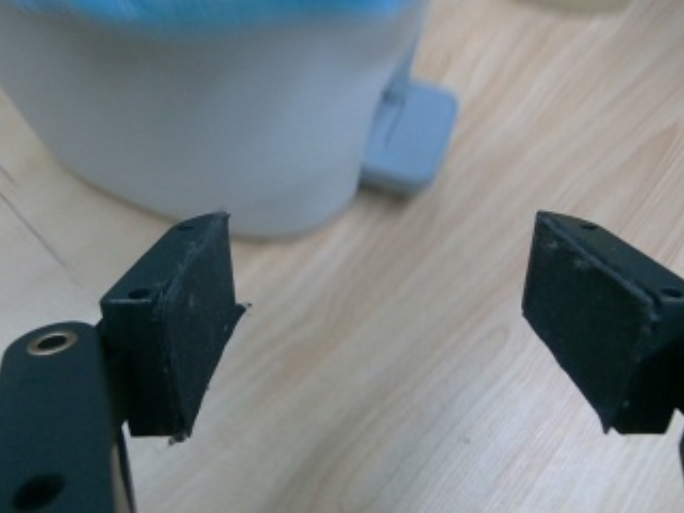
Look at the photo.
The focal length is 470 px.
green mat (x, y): not in view
